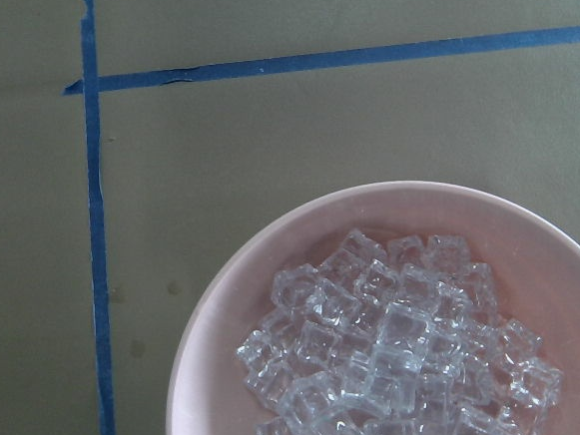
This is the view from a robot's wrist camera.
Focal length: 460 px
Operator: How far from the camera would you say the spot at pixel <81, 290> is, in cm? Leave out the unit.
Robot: 30.3
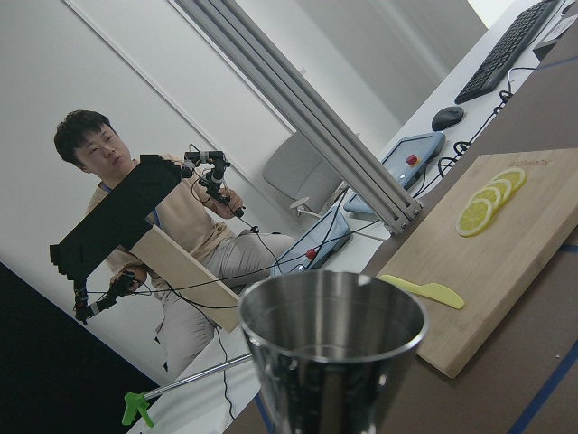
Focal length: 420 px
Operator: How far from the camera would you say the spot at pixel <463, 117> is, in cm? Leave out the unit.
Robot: 117.2
